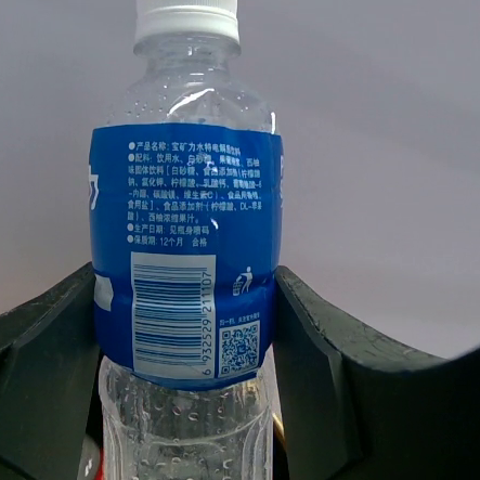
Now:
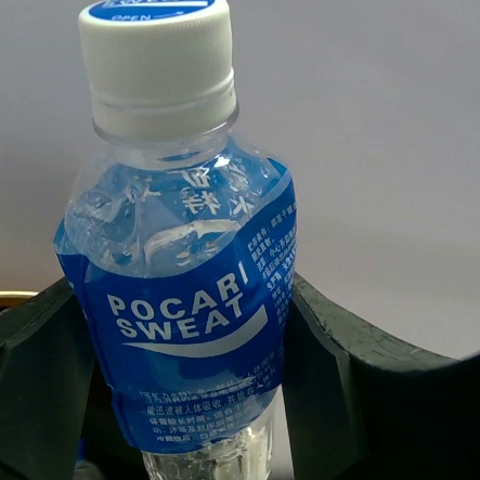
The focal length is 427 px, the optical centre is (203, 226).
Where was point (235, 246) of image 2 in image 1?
moved
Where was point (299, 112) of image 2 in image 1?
[336, 186]
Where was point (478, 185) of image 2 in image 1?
[473, 233]
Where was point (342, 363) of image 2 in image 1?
on the gripper
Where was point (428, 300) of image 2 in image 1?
[421, 320]
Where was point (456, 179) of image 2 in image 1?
[456, 229]
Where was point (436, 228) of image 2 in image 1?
[434, 266]
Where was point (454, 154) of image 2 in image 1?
[457, 210]
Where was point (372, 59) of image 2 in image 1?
[399, 144]
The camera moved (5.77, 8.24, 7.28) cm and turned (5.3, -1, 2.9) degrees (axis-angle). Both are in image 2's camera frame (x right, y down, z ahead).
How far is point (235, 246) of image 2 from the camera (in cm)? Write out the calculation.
Match in image 1: it moved, so can't triangulate
Estimated depth ≈ 9.2 cm
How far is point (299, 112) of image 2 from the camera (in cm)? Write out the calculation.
Match in image 1: (336, 186)
Lens distortion: small
Without the rotation = (336, 186) rotated by (-5.3, 1, -2.9) degrees = (342, 219)
Disparity in y = 219 - 112 = 107 px
Pixels from centre = 219 - 226 = -7 px
Depth = (focal length * move down - pixels from centre * move ahead) / disparity = (427 * 8.24 - (-7) * 7.28) / 107 = (3518.48 - (-50.96)) / 107 = 3569.44 / 107 = 33.4 cm
